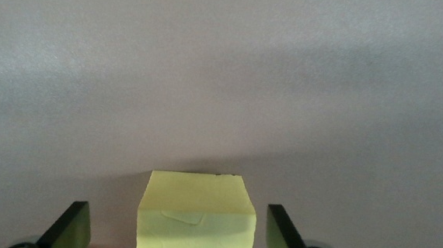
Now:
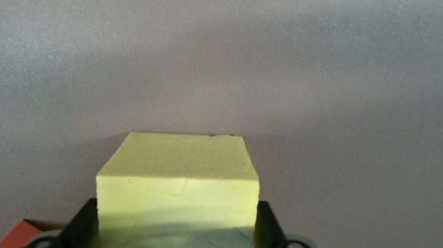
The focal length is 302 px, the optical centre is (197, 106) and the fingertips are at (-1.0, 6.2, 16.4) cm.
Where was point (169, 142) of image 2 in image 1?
[185, 180]
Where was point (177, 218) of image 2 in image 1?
[195, 244]
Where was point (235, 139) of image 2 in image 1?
[236, 178]
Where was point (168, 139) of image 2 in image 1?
[184, 178]
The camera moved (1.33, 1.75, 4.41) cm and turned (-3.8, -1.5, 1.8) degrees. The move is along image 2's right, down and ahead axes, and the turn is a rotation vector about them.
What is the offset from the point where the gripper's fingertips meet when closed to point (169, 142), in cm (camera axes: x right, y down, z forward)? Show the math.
In image 1: (185, 180)
Lens distortion: small
Corrected for the turn = (185, 180) rotated by (3.8, 1.5, -1.8) degrees = (195, 159)
Shift in x = 195 - 169 = 26 px
Pixels from centre = 195 - 197 = -2 px
Depth = (focal length * move right - pixels from centre * move ahead) / shift = (302 * 1.33 - (-2) * 4.41) / 26 = (401.66 - (-8.82)) / 26 = 410.48 / 26 = 15.8 cm
Right of the camera = (x - centre x) * depth / focal length = (169 - 197) * 15.8 / 302 = -1.5 cm
Down from the camera = (y - centre y) * depth / focal length = (142 - 106) * 15.8 / 302 = 1.9 cm
From the fingertips = (right, down, depth) - fingertips = (-1.5, 1.9, 15.8) - (-1.0, 6.2, 16.4) = (-0.5, -4.3, -0.6) cm
Between the fingers? no
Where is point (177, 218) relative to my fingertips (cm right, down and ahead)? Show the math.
In image 1: (195, 244)
Lens distortion: small
Corrected for the turn = (195, 244) rotated by (3.8, 1.5, -1.8) degrees = (207, 220)
Shift in x = 207 - 177 = 30 px
Pixels from centre = 207 - 197 = 10 px
Depth = (focal length * move right - pixels from centre * move ahead) / shift = (302 * 1.33 - 10 * 4.41) / 30 = (401.66 - 44.1) / 30 = 357.56 / 30 = 11.9 cm
Right of the camera = (x - centre x) * depth / focal length = (177 - 197) * 11.9 / 302 = -0.8 cm
Down from the camera = (y - centre y) * depth / focal length = (218 - 106) * 11.9 / 302 = 4.4 cm
From the fingertips = (right, down, depth) - fingertips = (-0.8, 4.4, 11.9) - (-1.0, 6.2, 16.4) = (0.2, -1.8, -4.5) cm
Between the fingers? no
